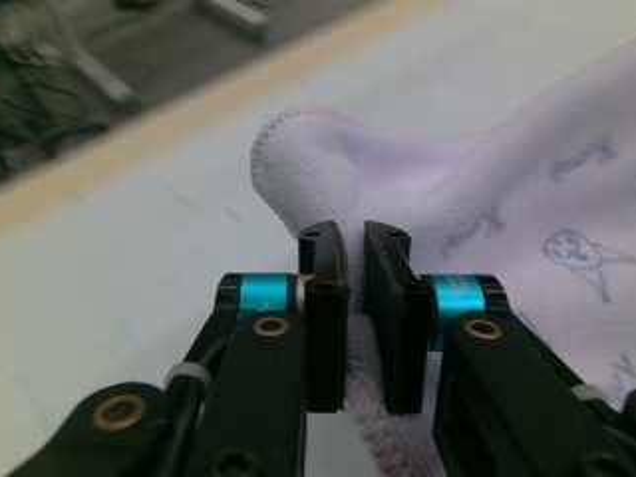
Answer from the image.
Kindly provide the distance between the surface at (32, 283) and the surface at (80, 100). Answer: 150.7 centimeters
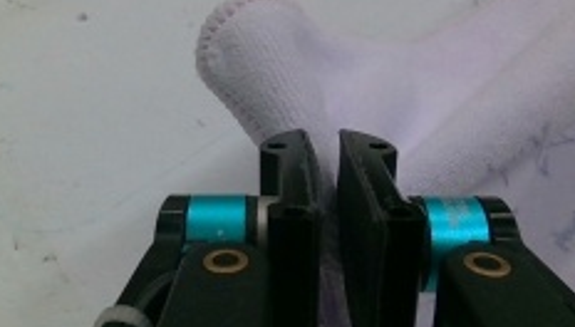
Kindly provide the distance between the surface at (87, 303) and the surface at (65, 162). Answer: 6.6 centimeters
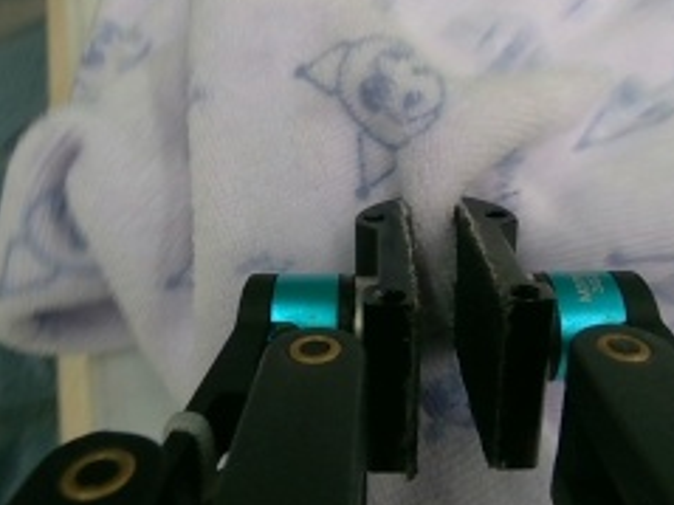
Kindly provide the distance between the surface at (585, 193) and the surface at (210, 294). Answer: 8.5 centimeters
